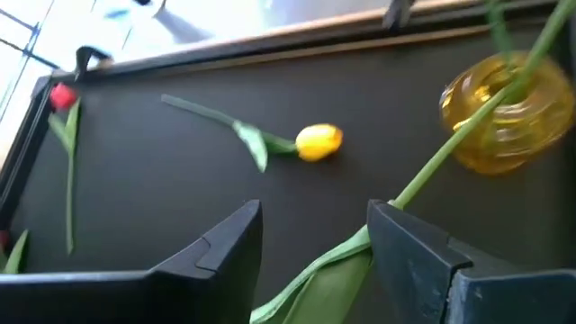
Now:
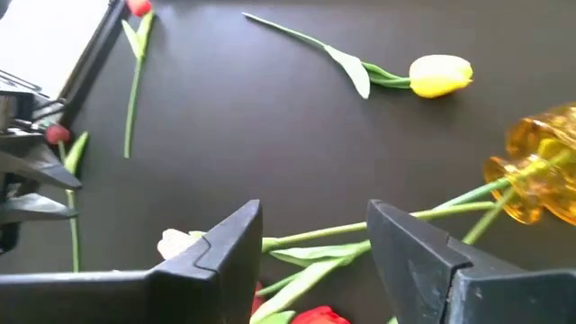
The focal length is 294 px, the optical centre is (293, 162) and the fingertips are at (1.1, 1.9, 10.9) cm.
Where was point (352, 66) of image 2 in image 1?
[253, 138]
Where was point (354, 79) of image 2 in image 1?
[255, 152]
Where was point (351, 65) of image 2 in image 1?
[253, 137]
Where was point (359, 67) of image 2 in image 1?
[259, 139]
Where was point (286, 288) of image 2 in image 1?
out of view
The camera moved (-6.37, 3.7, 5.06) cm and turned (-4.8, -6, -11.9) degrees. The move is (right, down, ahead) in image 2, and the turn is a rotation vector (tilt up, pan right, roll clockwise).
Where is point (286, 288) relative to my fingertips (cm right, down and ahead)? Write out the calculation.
Same point in image 1: out of view, so can't triangulate
Depth ≈ 25.0 cm
Right of the camera = (x − centre x) × depth ÷ focal length = (286 − 293) × 25.0 ÷ 294 = -0.6 cm
Down from the camera = (y − centre y) × depth ÷ focal length = (288 − 162) × 25.0 ÷ 294 = 10.7 cm
From the fingertips = (right, down, depth) − fingertips = (-0.6, 10.7, 25.0) − (1.1, 1.9, 10.9) = (-1.7, 8.8, 14.1) cm
Between the fingers? no
